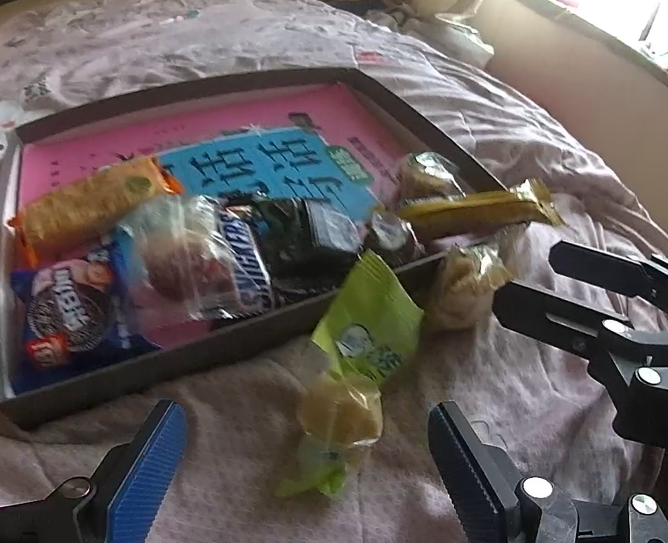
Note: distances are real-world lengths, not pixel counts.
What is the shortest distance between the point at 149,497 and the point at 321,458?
0.068m

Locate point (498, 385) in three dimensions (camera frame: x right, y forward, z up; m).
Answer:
(0.087, 0.190, -0.058)

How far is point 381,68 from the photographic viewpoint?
45.2 cm

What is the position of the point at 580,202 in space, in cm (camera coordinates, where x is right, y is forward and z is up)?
(25.9, 35.7, 7.7)

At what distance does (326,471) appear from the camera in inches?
5.16

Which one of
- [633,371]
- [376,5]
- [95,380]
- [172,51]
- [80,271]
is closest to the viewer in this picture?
[633,371]

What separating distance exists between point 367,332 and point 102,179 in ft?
0.549

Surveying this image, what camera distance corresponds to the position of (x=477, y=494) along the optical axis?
0.244 feet

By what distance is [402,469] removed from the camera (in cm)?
15.3

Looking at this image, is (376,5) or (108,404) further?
(376,5)

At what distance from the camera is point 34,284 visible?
14.1 centimetres

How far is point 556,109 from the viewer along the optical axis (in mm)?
1419

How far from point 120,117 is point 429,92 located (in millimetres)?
329

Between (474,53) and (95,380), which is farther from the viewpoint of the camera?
(474,53)

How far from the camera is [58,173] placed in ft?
0.736

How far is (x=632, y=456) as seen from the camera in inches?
7.08

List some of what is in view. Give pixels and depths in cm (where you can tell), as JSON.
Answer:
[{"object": "shallow dark tray", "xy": [216, 338], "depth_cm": 14.4}, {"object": "green pack", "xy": [349, 365], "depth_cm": 14.2}, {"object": "window sill", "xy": [642, 67]}, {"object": "orange cracker pack", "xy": [94, 206], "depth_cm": 18.2}, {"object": "Oreo pack", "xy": [71, 312], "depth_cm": 14.0}]

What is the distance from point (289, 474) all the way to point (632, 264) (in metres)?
0.190
